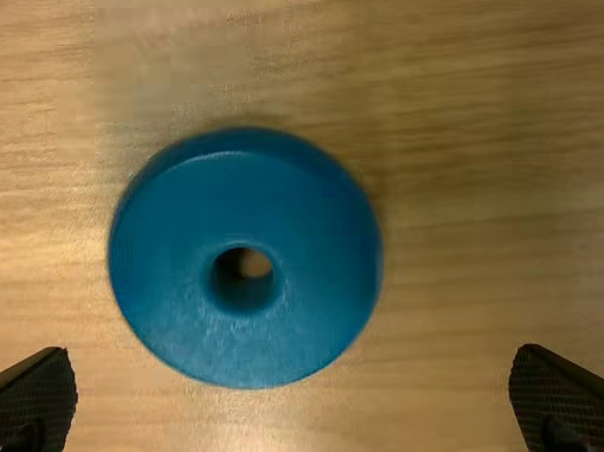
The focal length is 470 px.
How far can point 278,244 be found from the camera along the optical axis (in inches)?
4.05

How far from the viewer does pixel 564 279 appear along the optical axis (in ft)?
0.420

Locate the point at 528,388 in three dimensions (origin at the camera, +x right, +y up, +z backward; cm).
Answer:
(3.8, -2.7, -7.8)

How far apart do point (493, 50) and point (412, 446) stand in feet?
0.390

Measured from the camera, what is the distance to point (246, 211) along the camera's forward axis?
0.329 feet

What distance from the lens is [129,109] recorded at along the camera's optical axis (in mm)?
110

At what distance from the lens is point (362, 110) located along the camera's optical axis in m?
0.111

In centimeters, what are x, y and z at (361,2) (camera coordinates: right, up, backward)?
(1.3, 5.0, -10.2)

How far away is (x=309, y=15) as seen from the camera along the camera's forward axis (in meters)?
0.103

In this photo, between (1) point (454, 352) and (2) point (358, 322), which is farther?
(1) point (454, 352)

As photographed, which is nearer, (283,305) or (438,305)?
(283,305)

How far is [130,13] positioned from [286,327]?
8.1 centimetres

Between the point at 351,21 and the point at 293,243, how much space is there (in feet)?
0.170

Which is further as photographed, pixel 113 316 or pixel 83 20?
pixel 113 316

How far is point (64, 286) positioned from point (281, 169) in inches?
2.94

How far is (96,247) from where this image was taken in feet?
0.404

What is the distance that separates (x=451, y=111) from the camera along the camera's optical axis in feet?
0.366
